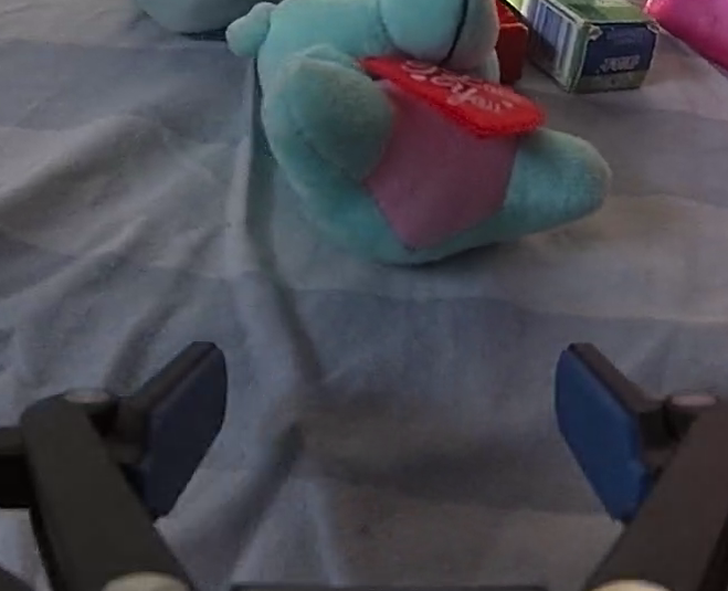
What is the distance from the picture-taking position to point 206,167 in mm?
251

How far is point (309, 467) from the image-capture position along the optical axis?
17.6 cm

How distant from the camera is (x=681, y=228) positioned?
0.836 ft

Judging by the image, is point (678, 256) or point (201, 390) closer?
point (201, 390)

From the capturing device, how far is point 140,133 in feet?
0.830

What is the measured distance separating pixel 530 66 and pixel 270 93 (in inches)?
6.98

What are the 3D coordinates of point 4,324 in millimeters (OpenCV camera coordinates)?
(-89, 9, 193)

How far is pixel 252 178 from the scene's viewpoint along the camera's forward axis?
0.817ft

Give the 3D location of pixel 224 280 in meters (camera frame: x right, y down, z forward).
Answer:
(-0.037, -0.004, 0.215)

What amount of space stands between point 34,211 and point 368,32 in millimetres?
107

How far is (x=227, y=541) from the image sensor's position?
160mm

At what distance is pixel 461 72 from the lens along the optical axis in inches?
8.70

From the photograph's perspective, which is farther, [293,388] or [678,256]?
[678,256]

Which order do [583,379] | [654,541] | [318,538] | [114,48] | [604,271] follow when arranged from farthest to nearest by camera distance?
[114,48] > [604,271] > [318,538] > [583,379] > [654,541]

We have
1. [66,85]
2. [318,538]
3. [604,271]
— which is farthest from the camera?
[66,85]

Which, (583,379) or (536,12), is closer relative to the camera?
(583,379)

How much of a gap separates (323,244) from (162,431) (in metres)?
0.129

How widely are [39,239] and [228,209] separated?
0.056 meters

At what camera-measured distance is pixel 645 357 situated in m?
0.210

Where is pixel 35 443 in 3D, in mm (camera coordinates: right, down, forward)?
(-37, 18, 89)

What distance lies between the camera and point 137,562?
7.0 centimetres

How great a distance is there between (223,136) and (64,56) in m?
0.085

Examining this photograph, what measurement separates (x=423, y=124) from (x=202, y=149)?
9.1cm
